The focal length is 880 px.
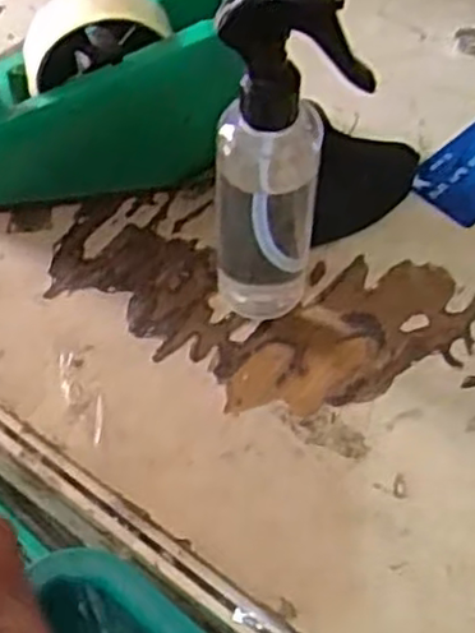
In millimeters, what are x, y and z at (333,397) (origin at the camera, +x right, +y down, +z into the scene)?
(51, 43, 471)

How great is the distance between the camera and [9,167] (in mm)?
512

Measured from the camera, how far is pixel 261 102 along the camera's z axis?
0.397m

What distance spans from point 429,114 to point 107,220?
0.225 metres

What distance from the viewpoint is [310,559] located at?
42.1cm

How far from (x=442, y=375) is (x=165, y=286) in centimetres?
16.2

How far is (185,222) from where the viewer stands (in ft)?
1.755

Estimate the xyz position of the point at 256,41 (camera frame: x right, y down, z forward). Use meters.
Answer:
(0.007, -0.112, 0.363)

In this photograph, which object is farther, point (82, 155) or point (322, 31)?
point (82, 155)

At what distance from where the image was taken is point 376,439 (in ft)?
1.507

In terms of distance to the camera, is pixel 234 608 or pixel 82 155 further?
pixel 82 155

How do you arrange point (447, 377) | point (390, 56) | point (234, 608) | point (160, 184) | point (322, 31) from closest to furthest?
point (322, 31) → point (234, 608) → point (447, 377) → point (160, 184) → point (390, 56)

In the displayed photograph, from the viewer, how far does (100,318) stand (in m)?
0.495

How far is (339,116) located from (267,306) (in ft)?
0.537

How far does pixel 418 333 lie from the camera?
0.497m

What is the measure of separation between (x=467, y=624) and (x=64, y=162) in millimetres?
330

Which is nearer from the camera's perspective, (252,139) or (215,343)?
(252,139)

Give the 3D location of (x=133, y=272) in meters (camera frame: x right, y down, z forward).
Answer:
(-0.061, -0.026, 0.512)

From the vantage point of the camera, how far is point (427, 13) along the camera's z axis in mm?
650

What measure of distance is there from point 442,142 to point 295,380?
8.04 inches

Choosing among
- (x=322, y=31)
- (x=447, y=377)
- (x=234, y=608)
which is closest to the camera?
(x=322, y=31)

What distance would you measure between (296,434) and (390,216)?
0.506 feet

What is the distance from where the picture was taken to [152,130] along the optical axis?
50.4 centimetres
